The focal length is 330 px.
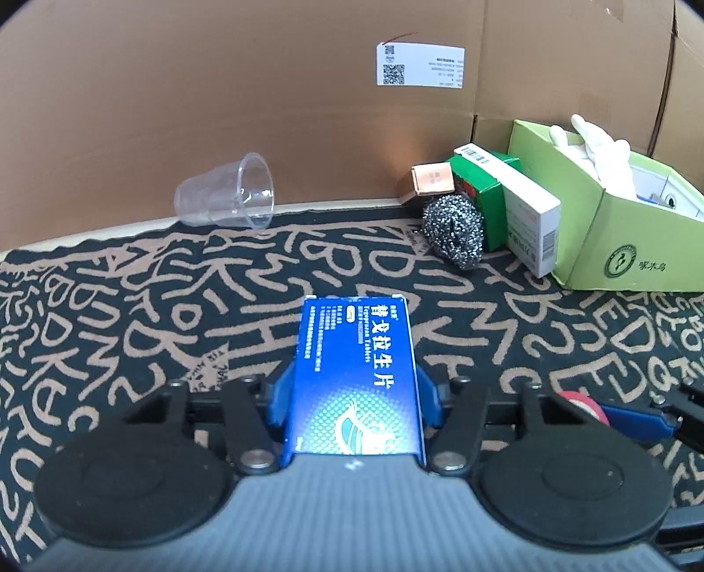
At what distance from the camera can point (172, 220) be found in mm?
288

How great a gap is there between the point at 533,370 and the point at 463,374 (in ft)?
0.15

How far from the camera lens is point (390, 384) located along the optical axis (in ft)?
0.35

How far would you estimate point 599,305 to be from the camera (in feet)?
0.69

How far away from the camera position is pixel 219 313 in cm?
19.8

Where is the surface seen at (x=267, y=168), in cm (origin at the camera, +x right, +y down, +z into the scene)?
(-8.0, -10.9, 27.8)

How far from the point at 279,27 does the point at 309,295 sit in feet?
0.71

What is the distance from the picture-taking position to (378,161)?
0.30 meters

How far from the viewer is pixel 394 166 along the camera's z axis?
11.93 inches

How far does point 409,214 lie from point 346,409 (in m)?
0.23

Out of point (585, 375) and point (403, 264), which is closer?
point (585, 375)

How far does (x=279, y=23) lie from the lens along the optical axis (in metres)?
0.20

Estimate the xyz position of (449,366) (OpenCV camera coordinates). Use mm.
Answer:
(53, 44, 174)

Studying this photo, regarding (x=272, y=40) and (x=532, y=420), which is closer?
(x=532, y=420)

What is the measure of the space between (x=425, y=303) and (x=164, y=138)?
0.27m

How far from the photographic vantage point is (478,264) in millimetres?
241

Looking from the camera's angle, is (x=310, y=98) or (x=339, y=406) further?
(x=310, y=98)

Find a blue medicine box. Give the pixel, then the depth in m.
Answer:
(354, 369), 0.112 m
